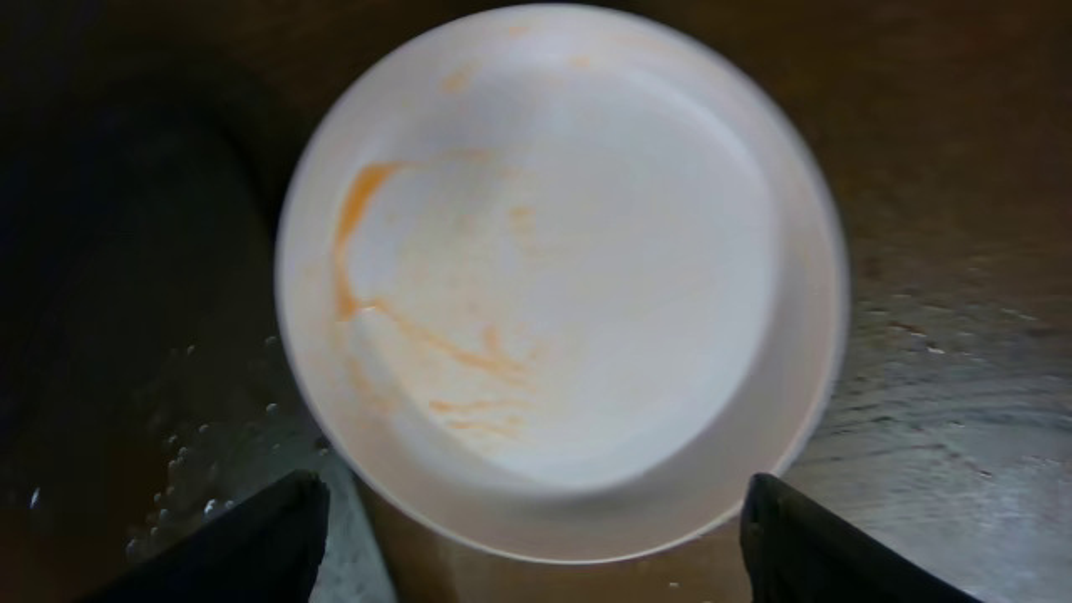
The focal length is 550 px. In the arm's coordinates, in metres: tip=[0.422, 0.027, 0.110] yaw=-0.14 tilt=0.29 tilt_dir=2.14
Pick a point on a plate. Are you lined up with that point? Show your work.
Plate: pixel (560, 267)
Spot straight below the gripper: (591, 329)
Gap right in the picture ≈ -0.012 m
Gap up in the picture ≈ 0.023 m
Picture right, in the arm's axes = (cos(yaw), sin(yaw)) = (cos(-0.14), sin(-0.14)) = (0.990, -0.140)
Picture up, in the arm's axes = (-sin(yaw), cos(yaw)) = (0.140, 0.990)
Move = gap right * picture right + gap up * picture up = -0.012 * (0.990, -0.140) + 0.023 * (0.140, 0.990) = (-0.009, 0.024) m
New position = tip + move = (0.422, 0.027) + (-0.009, 0.024) = (0.413, 0.051) m
Distance to move = sqrt((-0.009)^2 + 0.024^2) = 0.026 m
Lined up (within 0.02 m)? 0.026 >= 0.02, so no
